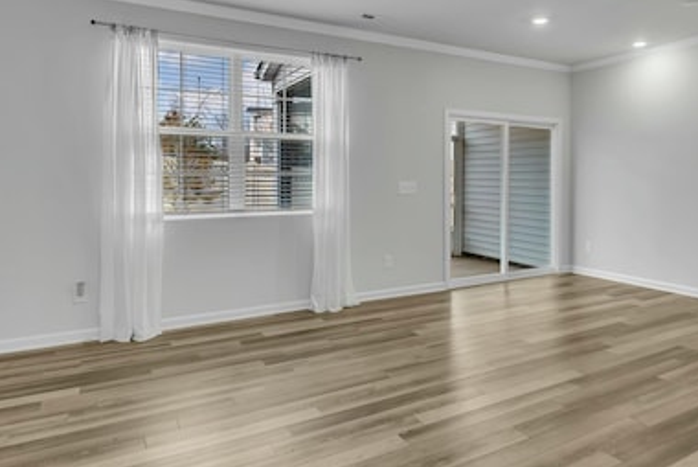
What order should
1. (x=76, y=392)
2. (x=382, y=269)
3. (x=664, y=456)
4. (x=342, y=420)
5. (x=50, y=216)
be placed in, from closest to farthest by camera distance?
1. (x=664, y=456)
2. (x=342, y=420)
3. (x=76, y=392)
4. (x=50, y=216)
5. (x=382, y=269)

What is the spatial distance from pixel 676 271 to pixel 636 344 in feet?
6.84

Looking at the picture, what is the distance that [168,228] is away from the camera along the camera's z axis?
4688 mm

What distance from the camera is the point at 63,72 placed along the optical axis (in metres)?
4.25

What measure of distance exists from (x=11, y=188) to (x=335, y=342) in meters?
2.63

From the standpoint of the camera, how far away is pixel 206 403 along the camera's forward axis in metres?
3.27

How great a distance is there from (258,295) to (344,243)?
91 centimetres

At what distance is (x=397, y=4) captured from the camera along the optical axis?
431 cm

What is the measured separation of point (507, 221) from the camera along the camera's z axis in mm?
6266

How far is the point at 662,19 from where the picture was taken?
435 cm

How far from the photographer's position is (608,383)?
3.18 meters

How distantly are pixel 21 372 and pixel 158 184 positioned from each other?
5.05ft

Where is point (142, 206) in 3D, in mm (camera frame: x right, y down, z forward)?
(-1607, -243, 4459)

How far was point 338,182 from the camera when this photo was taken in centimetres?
507

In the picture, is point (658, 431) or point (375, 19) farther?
point (375, 19)

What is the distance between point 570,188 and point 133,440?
18.5 ft

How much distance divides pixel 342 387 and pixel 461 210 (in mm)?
3928

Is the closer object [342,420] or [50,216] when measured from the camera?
[342,420]

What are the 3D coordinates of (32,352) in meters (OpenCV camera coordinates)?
(-2.26, 0.82, 4.34)

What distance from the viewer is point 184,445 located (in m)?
2.81

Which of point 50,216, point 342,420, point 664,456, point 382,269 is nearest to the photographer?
point 664,456

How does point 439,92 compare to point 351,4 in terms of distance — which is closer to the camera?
point 351,4

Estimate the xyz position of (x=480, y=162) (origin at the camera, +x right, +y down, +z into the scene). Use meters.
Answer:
(1.71, -0.92, 6.48)
